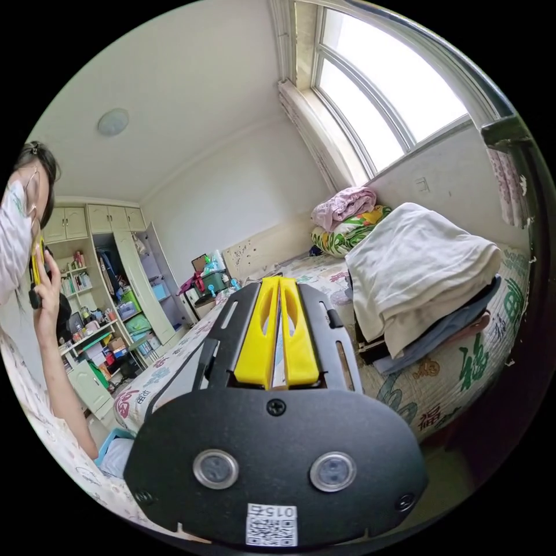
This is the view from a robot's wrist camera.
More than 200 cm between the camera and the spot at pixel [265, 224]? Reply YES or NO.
YES
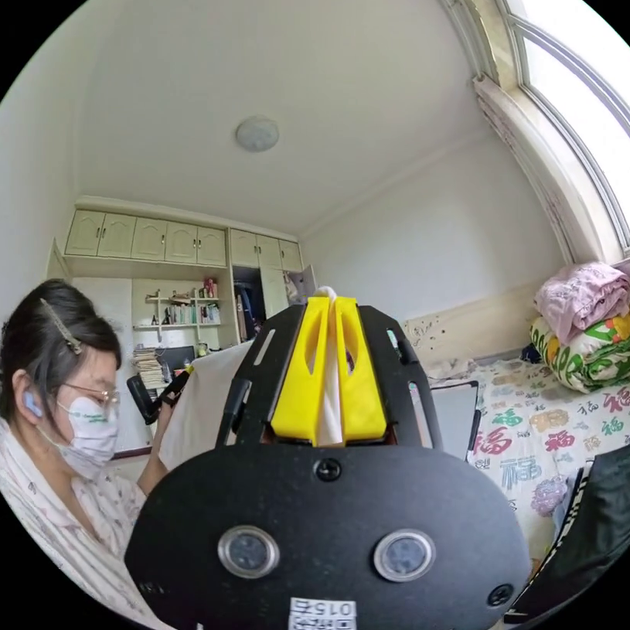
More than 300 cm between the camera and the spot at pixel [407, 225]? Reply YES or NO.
YES
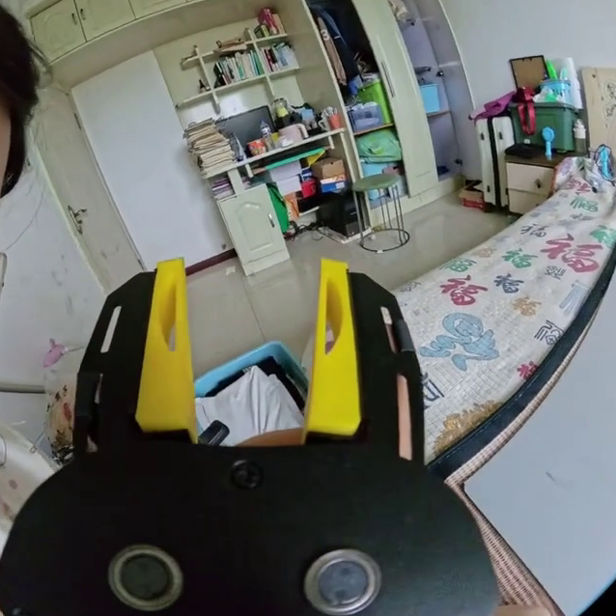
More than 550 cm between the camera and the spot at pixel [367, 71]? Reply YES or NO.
NO
